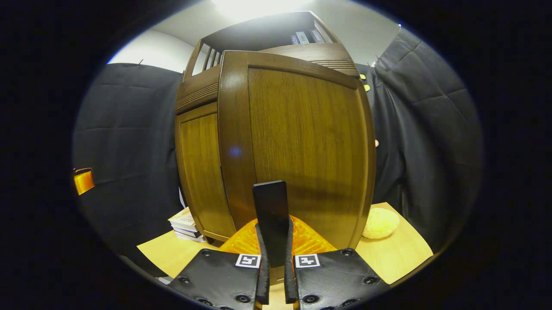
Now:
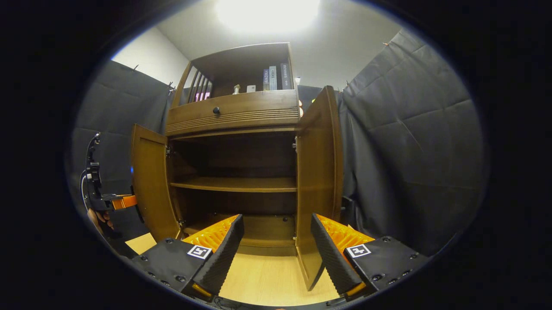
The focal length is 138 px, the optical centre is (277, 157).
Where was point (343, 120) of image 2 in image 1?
[382, 95]
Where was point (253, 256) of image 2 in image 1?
hidden
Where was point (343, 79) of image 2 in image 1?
[371, 53]
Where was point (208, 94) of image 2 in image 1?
hidden
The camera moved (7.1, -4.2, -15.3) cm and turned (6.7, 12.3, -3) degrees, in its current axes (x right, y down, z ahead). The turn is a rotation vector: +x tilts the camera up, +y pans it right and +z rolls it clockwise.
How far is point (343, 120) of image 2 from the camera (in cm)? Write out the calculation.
In image 1: (382, 95)
Lens distortion: too large to triangulate
Estimated depth ≈ 121.5 cm
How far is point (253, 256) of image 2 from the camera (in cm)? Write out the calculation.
In image 1: hidden, so can't triangulate
Estimated depth ≈ 49.0 cm
